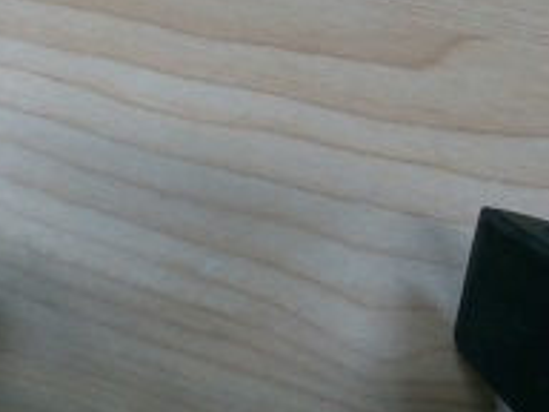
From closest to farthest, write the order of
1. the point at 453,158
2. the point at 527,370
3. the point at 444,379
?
the point at 527,370 < the point at 444,379 < the point at 453,158

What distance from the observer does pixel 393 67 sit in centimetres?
13.4

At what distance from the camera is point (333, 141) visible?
12.3cm

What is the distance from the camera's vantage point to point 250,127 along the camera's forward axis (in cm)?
12.1

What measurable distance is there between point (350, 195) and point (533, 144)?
0.04 metres

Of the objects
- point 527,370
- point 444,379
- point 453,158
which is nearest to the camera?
point 527,370

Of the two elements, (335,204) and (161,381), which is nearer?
(161,381)

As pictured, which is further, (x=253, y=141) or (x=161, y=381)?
(x=253, y=141)

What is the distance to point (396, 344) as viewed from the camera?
10.6 centimetres

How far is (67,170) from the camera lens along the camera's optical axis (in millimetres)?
110

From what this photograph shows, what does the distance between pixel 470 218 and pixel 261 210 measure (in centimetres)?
3.7

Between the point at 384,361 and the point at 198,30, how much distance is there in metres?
0.07

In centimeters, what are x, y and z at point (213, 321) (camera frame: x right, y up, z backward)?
(-1.0, -1.9, -10.2)

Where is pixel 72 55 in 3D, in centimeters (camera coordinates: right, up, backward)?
(-4.1, 3.1, -12.3)

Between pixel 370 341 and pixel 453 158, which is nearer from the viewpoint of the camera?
pixel 370 341

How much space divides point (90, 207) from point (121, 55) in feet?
0.12

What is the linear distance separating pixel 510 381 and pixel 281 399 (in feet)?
0.10

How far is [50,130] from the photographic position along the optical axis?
0.373 feet

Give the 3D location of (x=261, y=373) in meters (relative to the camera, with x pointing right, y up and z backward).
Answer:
(-0.002, -0.026, -0.099)

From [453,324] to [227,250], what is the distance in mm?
39

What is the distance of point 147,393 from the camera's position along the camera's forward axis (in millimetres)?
95

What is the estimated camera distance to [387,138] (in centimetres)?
12.5

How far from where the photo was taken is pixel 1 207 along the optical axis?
0.10m
